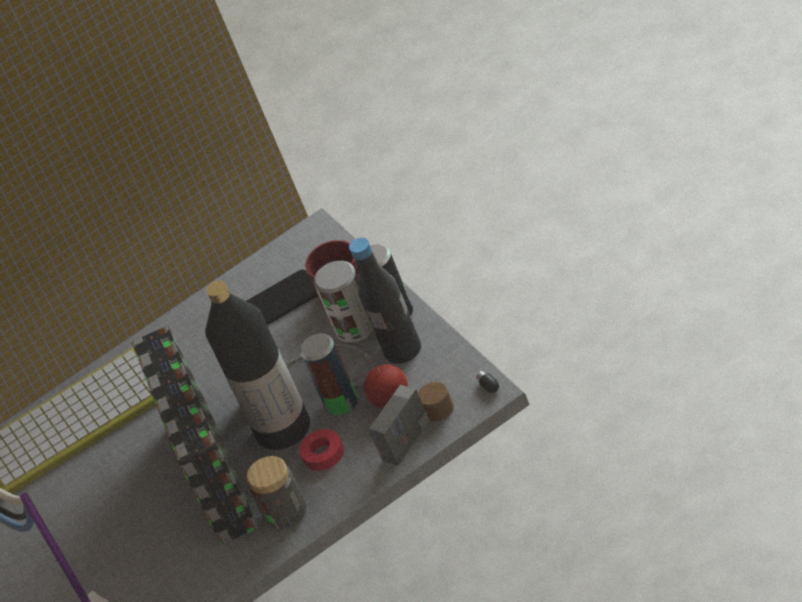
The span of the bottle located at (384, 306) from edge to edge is 6 centimetres.
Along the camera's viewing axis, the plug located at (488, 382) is 417 centimetres out.
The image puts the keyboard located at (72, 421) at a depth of 437 centimetres.
